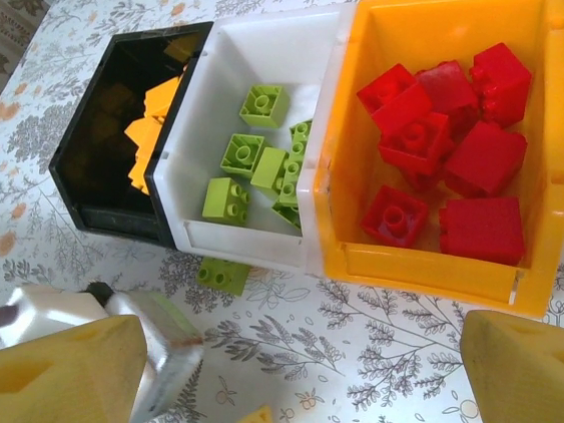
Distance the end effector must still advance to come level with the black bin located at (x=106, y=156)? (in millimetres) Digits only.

270

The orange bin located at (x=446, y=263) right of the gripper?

yep

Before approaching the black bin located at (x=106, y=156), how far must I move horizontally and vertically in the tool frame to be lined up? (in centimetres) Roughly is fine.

left 18, then down 6

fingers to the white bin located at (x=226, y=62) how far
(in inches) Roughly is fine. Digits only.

11

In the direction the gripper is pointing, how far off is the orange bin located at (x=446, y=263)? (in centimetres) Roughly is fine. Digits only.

10

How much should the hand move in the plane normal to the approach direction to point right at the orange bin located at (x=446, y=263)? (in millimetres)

right 78, then down 55

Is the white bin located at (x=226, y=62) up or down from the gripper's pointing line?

up

